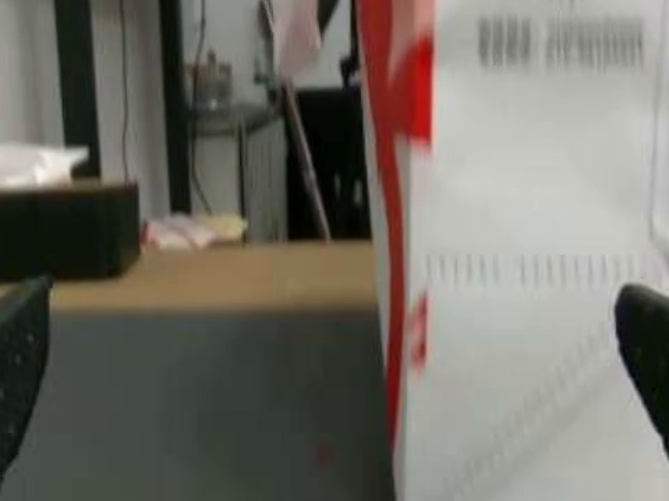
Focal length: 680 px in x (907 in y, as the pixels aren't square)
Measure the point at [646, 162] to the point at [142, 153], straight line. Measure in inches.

I'd say 46.3 in.

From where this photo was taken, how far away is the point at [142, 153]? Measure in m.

Around 1.309 m.

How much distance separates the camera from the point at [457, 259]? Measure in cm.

That's 25.6 cm.

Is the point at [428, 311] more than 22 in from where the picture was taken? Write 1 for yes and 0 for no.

0

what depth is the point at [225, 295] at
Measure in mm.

Somewhere near 640 mm.

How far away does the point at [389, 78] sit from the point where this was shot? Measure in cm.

About 28.9 cm from the camera.

